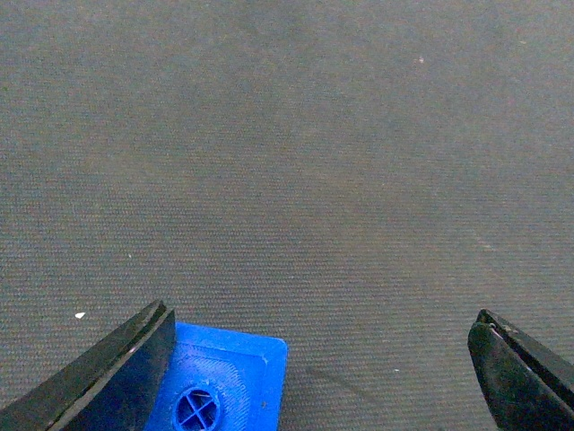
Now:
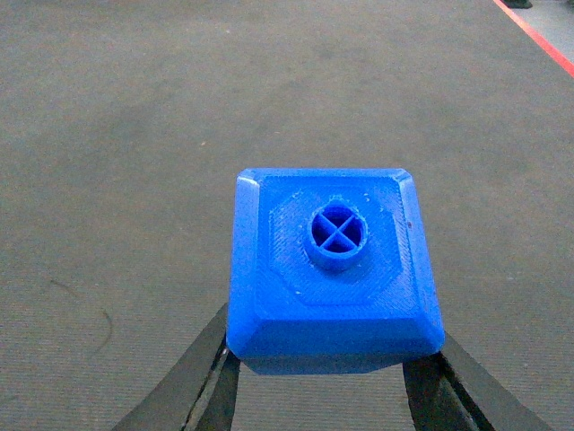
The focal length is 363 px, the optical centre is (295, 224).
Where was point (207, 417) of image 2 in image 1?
on the gripper
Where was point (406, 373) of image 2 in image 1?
on the gripper
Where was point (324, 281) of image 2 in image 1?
moved
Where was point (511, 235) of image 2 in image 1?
out of view
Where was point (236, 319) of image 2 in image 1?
moved
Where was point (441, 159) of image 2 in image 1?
out of view
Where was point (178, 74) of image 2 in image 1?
out of view
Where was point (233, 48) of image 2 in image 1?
out of view
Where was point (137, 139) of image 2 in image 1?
[250, 15]
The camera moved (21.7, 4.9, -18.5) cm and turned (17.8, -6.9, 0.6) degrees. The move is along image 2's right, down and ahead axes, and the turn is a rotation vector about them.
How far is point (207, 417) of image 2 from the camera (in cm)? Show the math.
In image 1: it moves with the camera, so can't triangulate
Depth ≈ 6.6 cm
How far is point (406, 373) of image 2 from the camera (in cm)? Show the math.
In image 1: it moves with the camera, so can't triangulate
Depth ≈ 8.8 cm
